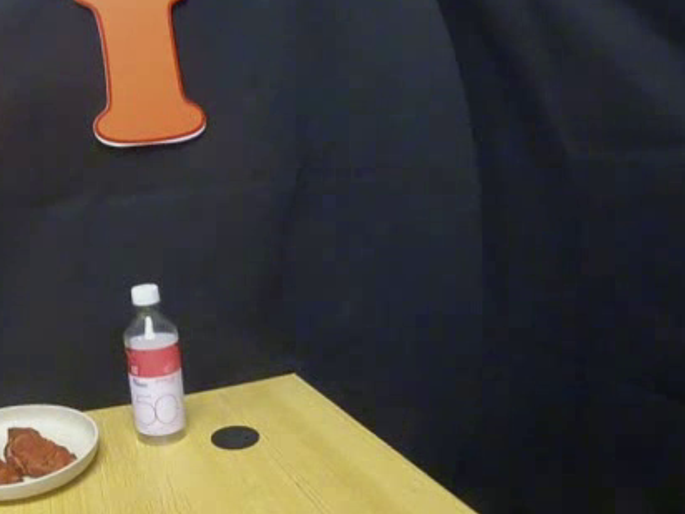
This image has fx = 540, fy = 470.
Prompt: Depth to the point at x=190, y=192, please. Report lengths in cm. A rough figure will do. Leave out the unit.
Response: 69

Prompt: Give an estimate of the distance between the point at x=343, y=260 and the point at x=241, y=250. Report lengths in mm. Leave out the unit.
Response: 154

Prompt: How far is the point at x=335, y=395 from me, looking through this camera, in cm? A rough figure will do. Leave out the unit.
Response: 81

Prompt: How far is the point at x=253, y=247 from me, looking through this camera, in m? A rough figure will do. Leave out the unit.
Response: 0.73

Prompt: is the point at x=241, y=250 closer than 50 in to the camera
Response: yes

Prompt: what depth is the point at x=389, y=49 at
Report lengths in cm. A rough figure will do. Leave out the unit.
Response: 82

